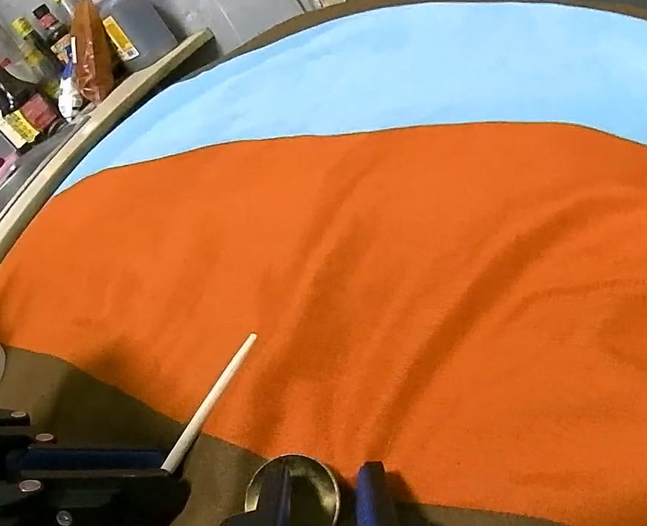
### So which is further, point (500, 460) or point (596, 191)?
Point (596, 191).

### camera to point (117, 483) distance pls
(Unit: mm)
114 millimetres.

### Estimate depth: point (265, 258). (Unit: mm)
181 millimetres.

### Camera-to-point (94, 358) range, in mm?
193 millimetres.

